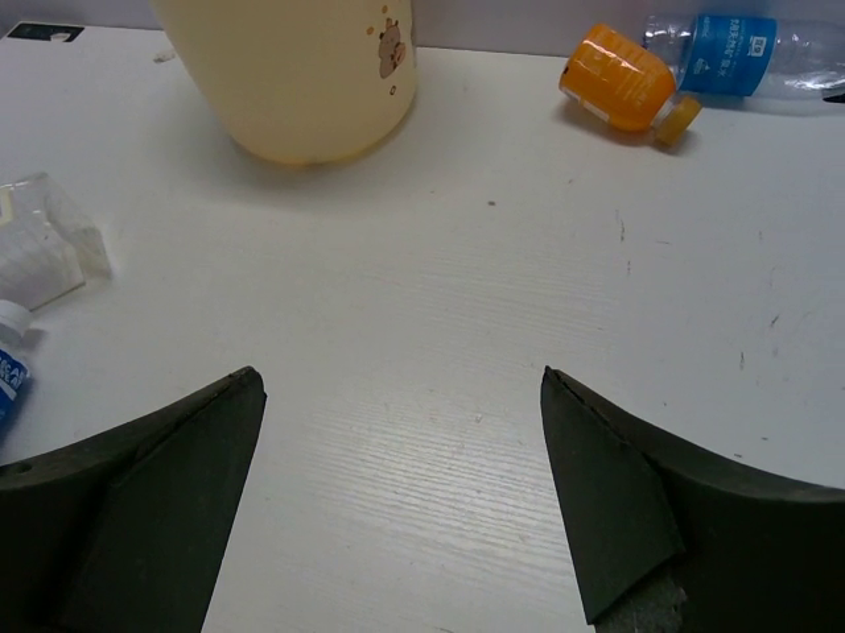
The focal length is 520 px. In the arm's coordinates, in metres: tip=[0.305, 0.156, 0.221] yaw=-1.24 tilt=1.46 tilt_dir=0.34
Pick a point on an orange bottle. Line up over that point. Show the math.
Orange bottle: at (611, 75)
Going straight down, the gripper lands at: (452, 529)
Error right in the picture ≈ 0.151 m
Error up in the picture ≈ 0.349 m
Picture right, in the arm's axes = (cos(yaw), sin(yaw)) = (cos(-1.24), sin(-1.24)) = (0.325, -0.946)
Picture up, in the arm's axes = (-sin(yaw), cos(yaw)) = (0.946, 0.325)
Move = error right * picture right + error up * picture up = 0.151 * (0.325, -0.946) + 0.349 * (0.946, 0.325) = (0.379, -0.029) m
Goal = tip + move = (0.305, 0.156) + (0.379, -0.029) = (0.684, 0.127) m
Distance to move = sqrt(0.379^2 + (-0.029)^2) = 0.380 m
Lined up before the move (within 0.02 m)? 0.380 >= 0.02, so no
